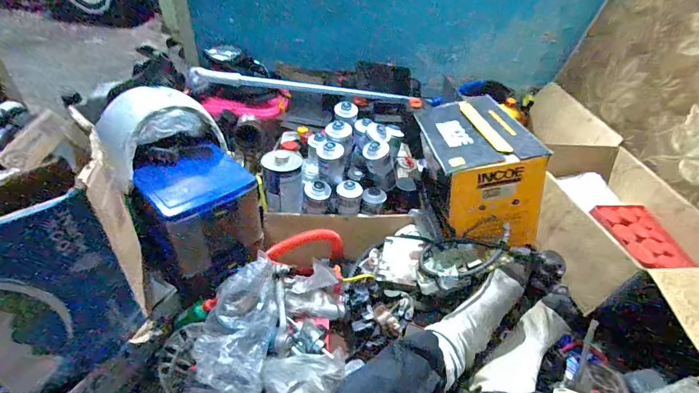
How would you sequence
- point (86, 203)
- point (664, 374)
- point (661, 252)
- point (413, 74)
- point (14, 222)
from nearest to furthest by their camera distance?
point (14, 222) < point (86, 203) < point (664, 374) < point (661, 252) < point (413, 74)

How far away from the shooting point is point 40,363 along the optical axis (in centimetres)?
48.5

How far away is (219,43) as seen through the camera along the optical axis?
1106mm

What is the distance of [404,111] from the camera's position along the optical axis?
110.2 cm

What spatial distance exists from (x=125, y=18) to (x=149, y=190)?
7.032 feet

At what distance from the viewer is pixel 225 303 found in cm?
63.9

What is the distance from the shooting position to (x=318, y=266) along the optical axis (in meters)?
0.786

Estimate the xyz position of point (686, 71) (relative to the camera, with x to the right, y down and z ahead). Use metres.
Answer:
(0.845, -0.313, 0.871)

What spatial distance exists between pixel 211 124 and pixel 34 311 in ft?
1.408

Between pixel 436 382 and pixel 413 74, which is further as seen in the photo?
pixel 413 74

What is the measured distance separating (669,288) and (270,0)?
4.024 feet

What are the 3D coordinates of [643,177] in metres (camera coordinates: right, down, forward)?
(0.764, -0.050, 0.903)

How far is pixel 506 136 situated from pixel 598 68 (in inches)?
27.09

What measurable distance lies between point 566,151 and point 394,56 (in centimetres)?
62.6

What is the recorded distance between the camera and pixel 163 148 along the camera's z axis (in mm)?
687

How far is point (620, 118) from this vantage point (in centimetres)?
102.1

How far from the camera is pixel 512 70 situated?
4.241ft

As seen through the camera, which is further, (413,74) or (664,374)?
(413,74)

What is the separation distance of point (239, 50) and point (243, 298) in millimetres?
833

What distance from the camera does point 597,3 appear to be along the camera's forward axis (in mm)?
1135

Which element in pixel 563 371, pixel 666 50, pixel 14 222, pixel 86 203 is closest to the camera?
pixel 14 222

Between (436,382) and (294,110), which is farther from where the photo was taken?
(294,110)

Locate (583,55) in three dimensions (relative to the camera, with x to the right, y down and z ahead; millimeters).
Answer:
(791, -477, 1177)
